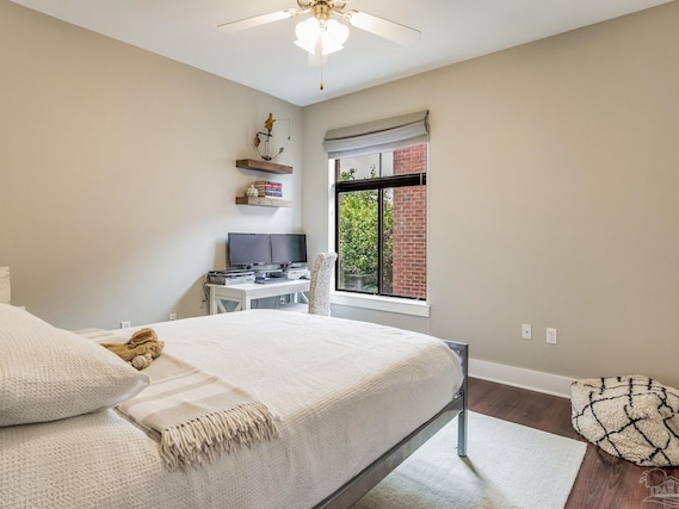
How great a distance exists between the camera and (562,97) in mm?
2886

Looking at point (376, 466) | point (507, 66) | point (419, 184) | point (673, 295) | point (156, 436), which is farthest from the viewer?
point (419, 184)

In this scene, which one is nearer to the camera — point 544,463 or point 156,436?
point 156,436

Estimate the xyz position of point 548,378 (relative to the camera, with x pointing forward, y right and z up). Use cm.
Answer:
(298, 150, -90)

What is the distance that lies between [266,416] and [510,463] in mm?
1565

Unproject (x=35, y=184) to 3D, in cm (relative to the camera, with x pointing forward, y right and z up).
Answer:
(253, -196, 45)

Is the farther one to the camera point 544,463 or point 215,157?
point 215,157

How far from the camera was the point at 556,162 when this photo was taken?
292 cm

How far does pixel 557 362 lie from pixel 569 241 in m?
0.87

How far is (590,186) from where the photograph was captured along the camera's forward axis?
2795mm

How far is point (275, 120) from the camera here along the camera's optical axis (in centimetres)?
413

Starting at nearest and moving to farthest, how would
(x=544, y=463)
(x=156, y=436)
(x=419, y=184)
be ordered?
(x=156, y=436) < (x=544, y=463) < (x=419, y=184)

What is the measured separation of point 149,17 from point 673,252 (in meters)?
3.61

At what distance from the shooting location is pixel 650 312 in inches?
103

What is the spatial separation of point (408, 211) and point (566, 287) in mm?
1468

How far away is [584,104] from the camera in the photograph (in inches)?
111

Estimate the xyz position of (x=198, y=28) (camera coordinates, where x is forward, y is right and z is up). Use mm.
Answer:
(2742, -972, 1561)

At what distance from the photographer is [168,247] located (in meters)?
3.27

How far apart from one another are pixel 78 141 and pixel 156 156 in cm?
57

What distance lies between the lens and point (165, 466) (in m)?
0.84

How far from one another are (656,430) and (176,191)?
350cm

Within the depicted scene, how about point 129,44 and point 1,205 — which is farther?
point 129,44

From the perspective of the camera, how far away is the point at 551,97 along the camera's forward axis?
293cm
